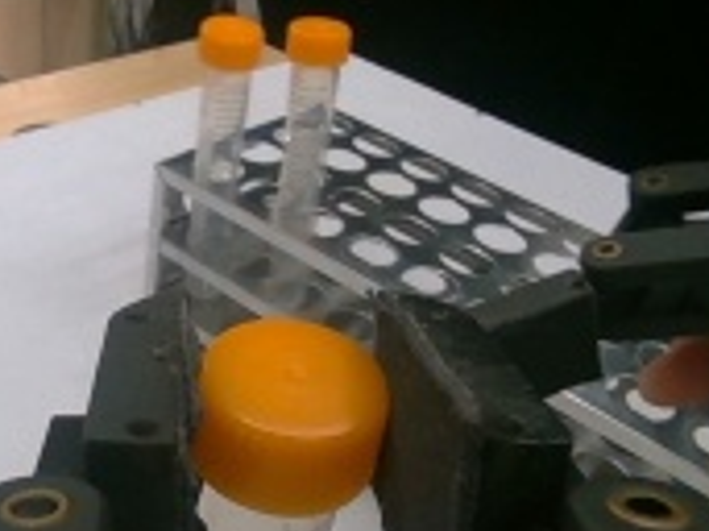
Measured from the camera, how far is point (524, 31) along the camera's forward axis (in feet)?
4.25

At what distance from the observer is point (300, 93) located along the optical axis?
322 millimetres

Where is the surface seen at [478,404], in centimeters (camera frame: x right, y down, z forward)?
(1.0, 1.2, 8.0)

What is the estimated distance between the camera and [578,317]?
0.18m

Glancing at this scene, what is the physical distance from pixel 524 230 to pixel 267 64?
0.40 metres

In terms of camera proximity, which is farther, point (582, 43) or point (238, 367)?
point (582, 43)

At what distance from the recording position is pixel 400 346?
0.10m

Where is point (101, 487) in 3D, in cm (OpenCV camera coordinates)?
(-2.1, 1.9, 7.2)

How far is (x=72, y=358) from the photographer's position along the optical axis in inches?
13.28

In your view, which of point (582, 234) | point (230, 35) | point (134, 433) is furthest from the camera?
point (582, 234)

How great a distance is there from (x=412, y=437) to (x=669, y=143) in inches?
46.93

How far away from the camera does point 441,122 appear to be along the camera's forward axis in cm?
61.0

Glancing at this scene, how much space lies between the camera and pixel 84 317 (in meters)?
0.36

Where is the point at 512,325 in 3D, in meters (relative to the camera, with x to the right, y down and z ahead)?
(0.029, 0.012, 0.175)

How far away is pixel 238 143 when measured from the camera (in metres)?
0.33

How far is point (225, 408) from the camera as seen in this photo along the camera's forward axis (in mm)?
88

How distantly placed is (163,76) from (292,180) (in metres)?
0.34

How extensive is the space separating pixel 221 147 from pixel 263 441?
0.812 ft

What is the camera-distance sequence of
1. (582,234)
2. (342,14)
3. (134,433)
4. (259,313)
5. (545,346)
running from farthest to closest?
(342,14), (582,234), (259,313), (545,346), (134,433)

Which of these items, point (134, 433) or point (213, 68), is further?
point (213, 68)

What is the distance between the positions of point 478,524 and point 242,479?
25 mm

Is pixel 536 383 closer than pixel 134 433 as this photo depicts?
No
